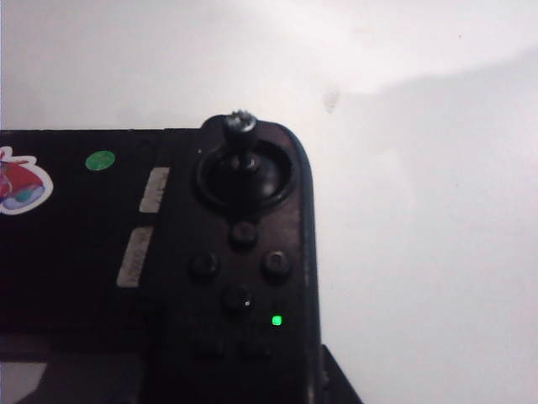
Query: If a robot used the remote control at (163, 244)'s position as its estimate of where the red-and-white sticker at (27, 187) is, which way would that estimate be off in the image, left or right?
Result: right
Query: If something is placed just right of the remote control at (163, 244) in the picture, is it on the side of the remote control at (163, 244) that faces the red-and-white sticker at (27, 187)?
Result: no
